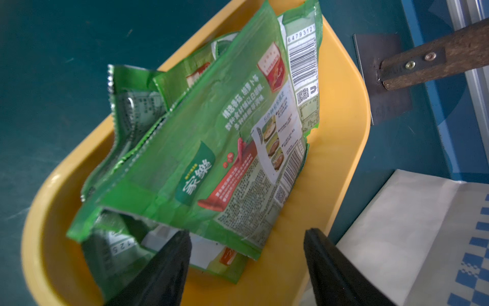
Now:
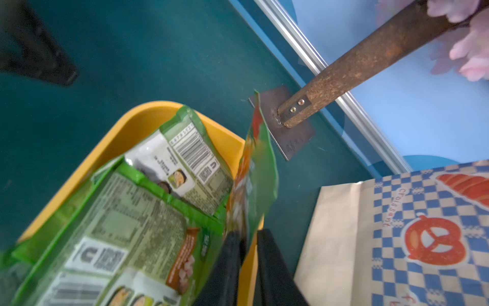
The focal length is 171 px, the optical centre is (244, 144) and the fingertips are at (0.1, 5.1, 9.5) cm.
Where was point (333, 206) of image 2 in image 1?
[409, 193]
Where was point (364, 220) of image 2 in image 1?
[456, 222]
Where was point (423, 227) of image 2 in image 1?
out of view
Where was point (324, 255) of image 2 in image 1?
[385, 233]
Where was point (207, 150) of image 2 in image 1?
[315, 68]
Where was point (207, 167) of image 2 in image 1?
[306, 89]
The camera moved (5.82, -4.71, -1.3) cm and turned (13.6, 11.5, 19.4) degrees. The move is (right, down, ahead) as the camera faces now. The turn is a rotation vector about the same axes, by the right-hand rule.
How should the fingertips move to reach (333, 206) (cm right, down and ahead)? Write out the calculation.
Match in image 1: (409, 193)
Lens distortion: small
Without the rotation = (409, 193) rotated by (-13.6, -11.5, -19.4) degrees = (372, 179)
Parallax in x = 372 - 333 = 39 px
Pixels from centre = 372 - 244 = 128 px
Depth = (focal length × move right - pixels from centre × move ahead) / parallax = (171 × 5.82 - 128 × (-1.3)) / 39 = (995.22 - (-166.4)) / 39 = 1161.62 / 39 = 29.8 cm
Right of the camera ≈ 15.5 cm
Down from the camera ≈ 10.1 cm
Offset = (right, down, depth) - fingertips = (15.5, 10.1, 29.8) - (0.1, 5.1, 9.5) = (15.4, 5.0, 20.3) cm
Is that point where the fingertips would close? no
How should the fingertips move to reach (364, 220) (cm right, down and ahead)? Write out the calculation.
Match in image 1: (456, 222)
Lens distortion: small
Without the rotation = (456, 222) rotated by (-13.6, -11.5, -19.4) degrees = (415, 189)
Parallax in x = 415 - 364 = 51 px
Pixels from centre = 415 - 244 = 171 px
Depth = (focal length × move right - pixels from centre × move ahead) / parallax = (171 × 5.82 - 171 × (-1.3)) / 51 = (995.22 - (-222.3)) / 51 = 1217.52 / 51 = 23.9 cm
Right of the camera ≈ 16.7 cm
Down from the camera ≈ 9.9 cm
Offset = (right, down, depth) - fingertips = (16.7, 9.9, 23.9) - (0.1, 5.1, 9.5) = (16.6, 4.8, 14.4) cm
Is that point where the fingertips would close? no
